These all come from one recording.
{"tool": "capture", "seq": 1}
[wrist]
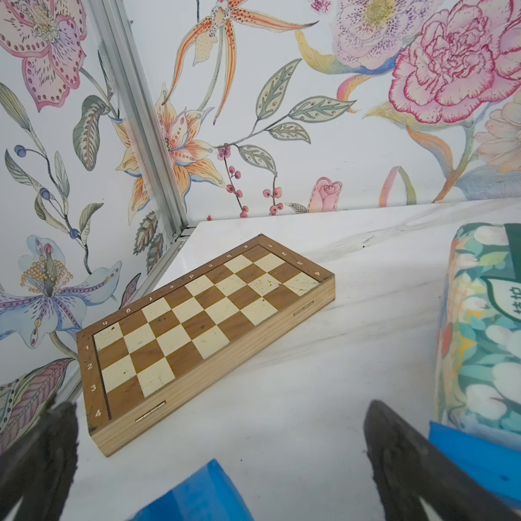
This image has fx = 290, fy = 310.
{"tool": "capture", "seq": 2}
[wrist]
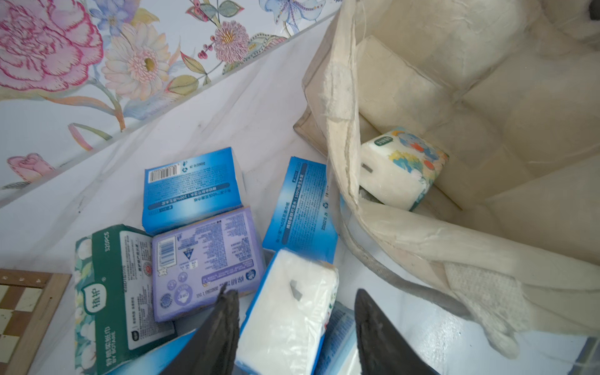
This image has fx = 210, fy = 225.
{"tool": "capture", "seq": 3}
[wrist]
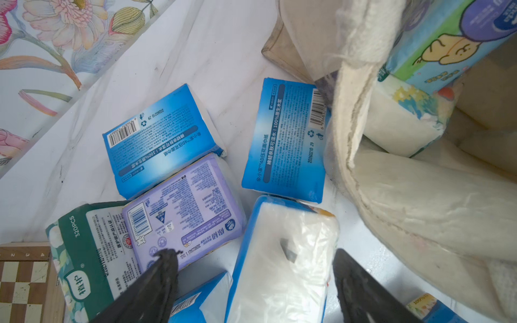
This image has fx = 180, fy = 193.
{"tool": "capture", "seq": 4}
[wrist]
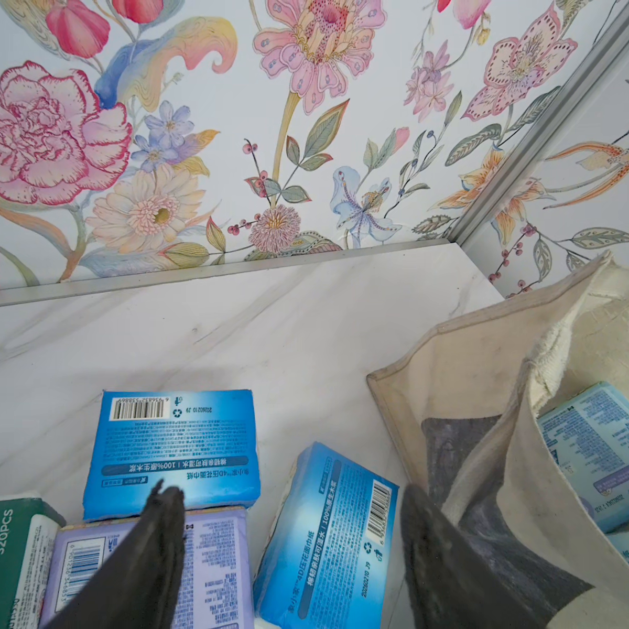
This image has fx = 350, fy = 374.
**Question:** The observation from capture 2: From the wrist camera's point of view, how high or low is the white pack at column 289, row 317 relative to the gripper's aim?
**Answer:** Down 8.2 cm

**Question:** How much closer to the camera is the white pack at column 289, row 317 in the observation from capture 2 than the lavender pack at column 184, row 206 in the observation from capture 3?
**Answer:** 4.6 cm

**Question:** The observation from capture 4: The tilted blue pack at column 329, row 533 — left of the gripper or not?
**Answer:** No

